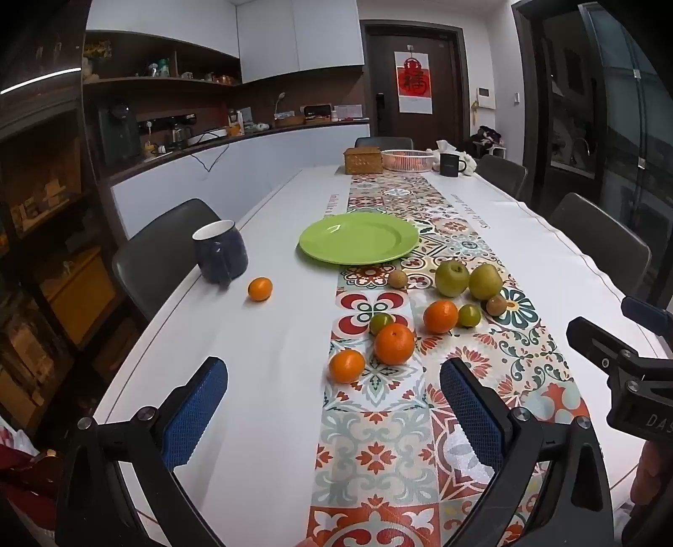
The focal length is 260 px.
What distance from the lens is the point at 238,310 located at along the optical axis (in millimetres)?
350

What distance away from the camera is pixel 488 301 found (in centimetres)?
29.0

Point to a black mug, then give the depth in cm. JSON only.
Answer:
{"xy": [451, 164], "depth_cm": 91.1}

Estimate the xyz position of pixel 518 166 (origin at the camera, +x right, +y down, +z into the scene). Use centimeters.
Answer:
(70.3, -45.3, 71.7)

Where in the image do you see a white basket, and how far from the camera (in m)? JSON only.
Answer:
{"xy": [408, 160], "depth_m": 0.983}

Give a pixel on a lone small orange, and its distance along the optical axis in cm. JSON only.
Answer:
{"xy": [260, 288], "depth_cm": 34.9}

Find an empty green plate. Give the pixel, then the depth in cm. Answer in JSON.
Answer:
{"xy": [359, 237], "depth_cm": 49.0}

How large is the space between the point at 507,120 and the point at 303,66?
177.3 centimetres

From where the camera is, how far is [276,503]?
0.481ft

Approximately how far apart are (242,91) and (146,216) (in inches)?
72.52

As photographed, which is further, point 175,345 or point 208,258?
point 208,258

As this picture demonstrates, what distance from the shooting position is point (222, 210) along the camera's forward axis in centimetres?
136.5

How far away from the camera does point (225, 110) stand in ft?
6.156

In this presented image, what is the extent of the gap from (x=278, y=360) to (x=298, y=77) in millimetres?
2403

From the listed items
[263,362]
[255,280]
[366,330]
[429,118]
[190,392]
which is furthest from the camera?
[429,118]

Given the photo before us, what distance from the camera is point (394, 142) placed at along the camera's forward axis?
1368mm

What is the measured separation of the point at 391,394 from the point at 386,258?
0.218 m

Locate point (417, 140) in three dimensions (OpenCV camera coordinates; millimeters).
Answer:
(827, -1430, 2154)

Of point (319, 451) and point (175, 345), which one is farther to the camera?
point (175, 345)

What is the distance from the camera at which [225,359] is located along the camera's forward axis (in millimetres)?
276

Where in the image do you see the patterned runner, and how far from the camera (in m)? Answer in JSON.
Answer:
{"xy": [378, 441], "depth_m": 0.188}

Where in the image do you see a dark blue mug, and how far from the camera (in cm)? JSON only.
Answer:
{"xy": [220, 251], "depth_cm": 36.0}

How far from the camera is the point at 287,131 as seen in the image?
1.824m
